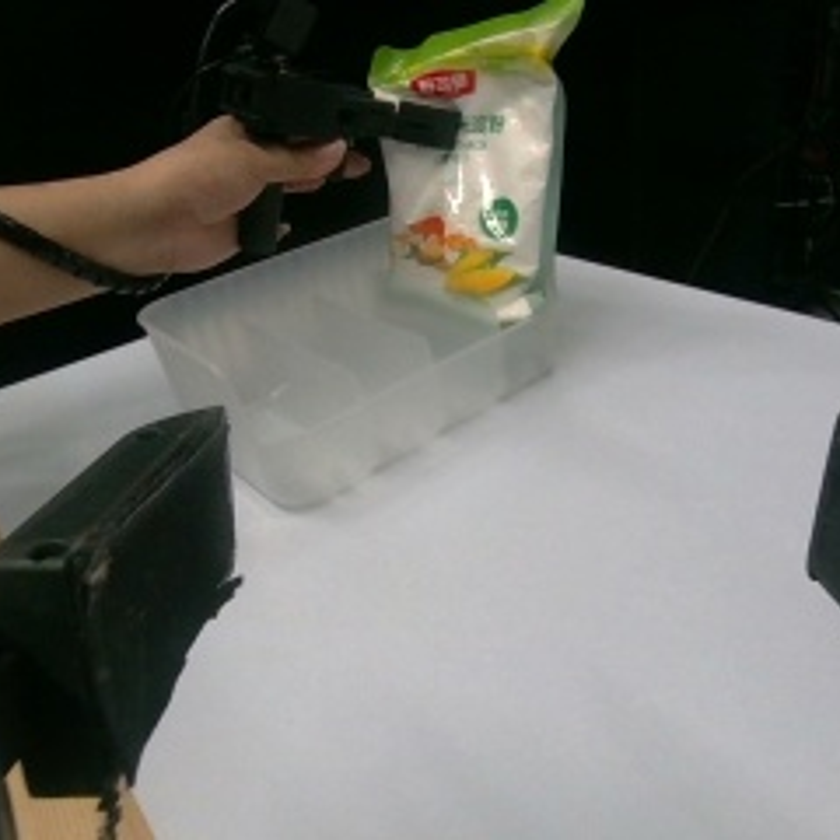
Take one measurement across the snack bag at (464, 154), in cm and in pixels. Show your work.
Actual size ≈ 11.1 cm
Opposite edges: (383, 147), (557, 164)
Apparent size = √((557 - 383)² + (164 - 147)²) = 175 px
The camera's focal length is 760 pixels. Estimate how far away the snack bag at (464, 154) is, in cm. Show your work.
Depth = focal length × actual size / apparent size = 760 × 11.1 / 175 = 48.2 cm
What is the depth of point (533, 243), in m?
0.46
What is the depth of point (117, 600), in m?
0.07
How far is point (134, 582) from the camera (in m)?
0.07
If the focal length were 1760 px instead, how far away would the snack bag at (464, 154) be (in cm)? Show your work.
Depth = focal length × actual size / apparent size = 1760 × 11.1 / 175 = 111.6 cm
